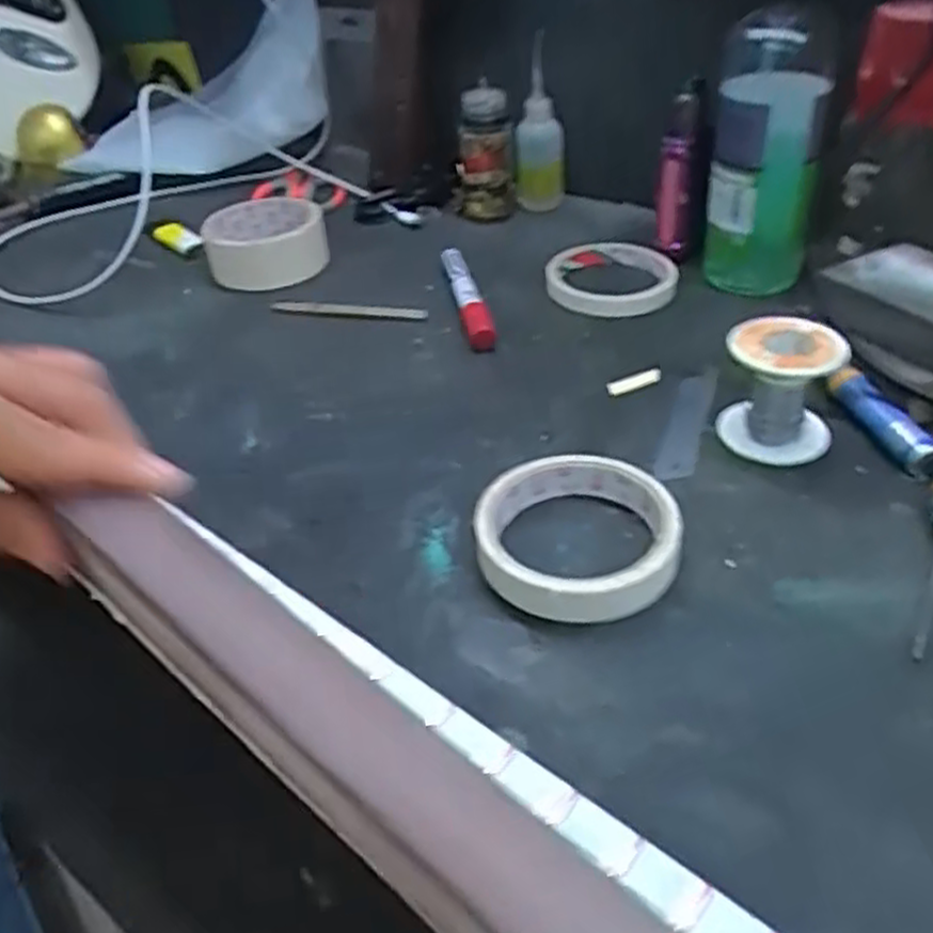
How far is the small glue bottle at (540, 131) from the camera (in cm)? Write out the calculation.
Opposite edges: (540, 29), (540, 212)
Real size parallel to the image plane ~ 14.8 cm
Apparent size = 212 - 29 = 183 px
Focal length ~ 840 px
Depth = focal length * real size / apparent size = 840 * 14.8 / 183 = 67.9 cm
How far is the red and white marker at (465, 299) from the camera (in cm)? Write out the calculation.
Opposite edges: (452, 248), (485, 352)
Real size parallel to the image plane ~ 7.5 cm
Apparent size = sqrt((485 - 452)**2 + (352 - 248)**2) = 109 px
Depth = focal length * real size / apparent size = 840 * 7.5 / 109 = 57.8 cm
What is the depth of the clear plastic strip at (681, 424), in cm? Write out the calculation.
Opposite edges: (708, 367), (676, 479)
Real size parallel to the image plane ~ 6.4 cm
Apparent size = sqrt((708 - 676)**2 + (479 - 367)**2) = 116 px
Depth = focal length * real size / apparent size = 840 * 6.4 / 116 = 46.3 cm
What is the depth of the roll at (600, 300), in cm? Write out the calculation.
Opposite edges: (544, 279), (679, 279)
Real size parallel to the image plane ~ 9.5 cm
Apparent size = 679 - 544 = 135 px
Depth = focal length * real size / apparent size = 840 * 9.5 / 135 = 59.1 cm
